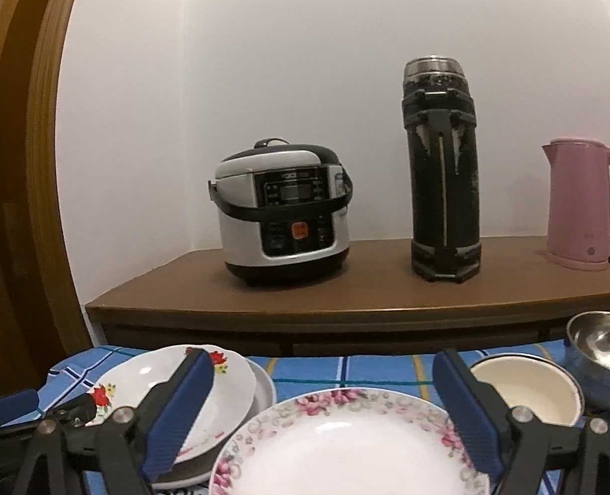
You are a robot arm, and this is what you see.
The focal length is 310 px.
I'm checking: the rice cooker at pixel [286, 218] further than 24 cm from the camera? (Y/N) Y.
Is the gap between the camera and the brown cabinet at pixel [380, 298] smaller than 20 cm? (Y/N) N.
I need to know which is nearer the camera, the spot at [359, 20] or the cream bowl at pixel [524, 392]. The cream bowl at pixel [524, 392] sits closer.
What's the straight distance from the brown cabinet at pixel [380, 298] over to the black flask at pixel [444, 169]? ~18.5 cm
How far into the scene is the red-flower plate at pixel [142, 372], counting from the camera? About 27.8 cm from the camera.
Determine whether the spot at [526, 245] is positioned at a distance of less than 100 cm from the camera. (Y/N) Y.
